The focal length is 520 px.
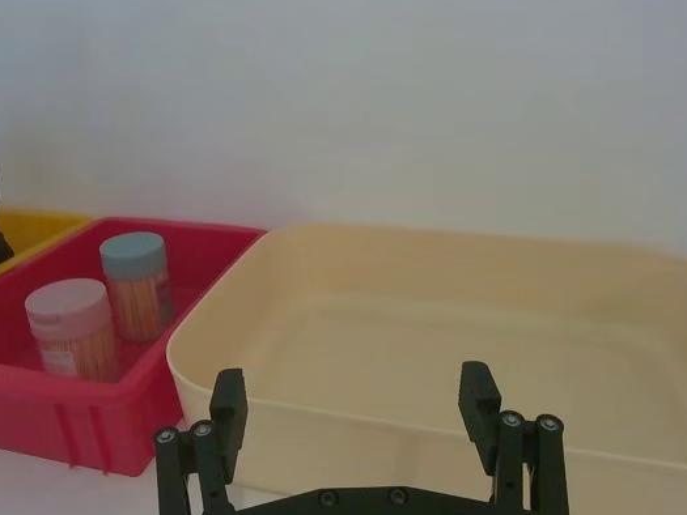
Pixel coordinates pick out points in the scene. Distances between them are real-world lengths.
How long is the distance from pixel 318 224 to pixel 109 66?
23.8 cm

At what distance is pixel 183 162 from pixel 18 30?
0.191 meters

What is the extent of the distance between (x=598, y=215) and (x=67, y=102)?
0.491 meters

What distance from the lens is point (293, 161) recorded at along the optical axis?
464 mm

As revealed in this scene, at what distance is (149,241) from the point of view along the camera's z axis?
417 millimetres

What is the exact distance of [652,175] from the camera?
0.413 metres

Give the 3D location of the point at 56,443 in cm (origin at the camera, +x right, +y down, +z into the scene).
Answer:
(-17.4, 11.3, 30.4)

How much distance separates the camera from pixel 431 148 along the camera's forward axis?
1.435ft

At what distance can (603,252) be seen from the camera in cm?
43.2

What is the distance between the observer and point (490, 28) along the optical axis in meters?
0.394

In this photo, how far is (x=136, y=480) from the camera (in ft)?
0.994

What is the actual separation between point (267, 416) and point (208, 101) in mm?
310

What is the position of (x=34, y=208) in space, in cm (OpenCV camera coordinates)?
(-32.8, -5.2, 53.6)

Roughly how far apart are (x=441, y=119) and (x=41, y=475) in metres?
0.381

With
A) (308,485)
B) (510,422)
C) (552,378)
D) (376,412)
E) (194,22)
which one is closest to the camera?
(510,422)

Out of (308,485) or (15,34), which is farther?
(15,34)

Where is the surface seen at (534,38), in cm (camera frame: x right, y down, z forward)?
(14.3, -16.4, 39.1)

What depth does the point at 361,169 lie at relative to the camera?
455 mm

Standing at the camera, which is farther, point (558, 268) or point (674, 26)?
point (558, 268)

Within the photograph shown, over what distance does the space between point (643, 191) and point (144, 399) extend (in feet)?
1.312

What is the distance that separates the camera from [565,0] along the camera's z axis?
37.8 centimetres

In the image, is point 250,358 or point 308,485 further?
point 250,358

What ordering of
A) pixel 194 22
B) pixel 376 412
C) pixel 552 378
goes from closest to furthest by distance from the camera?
pixel 376 412, pixel 552 378, pixel 194 22
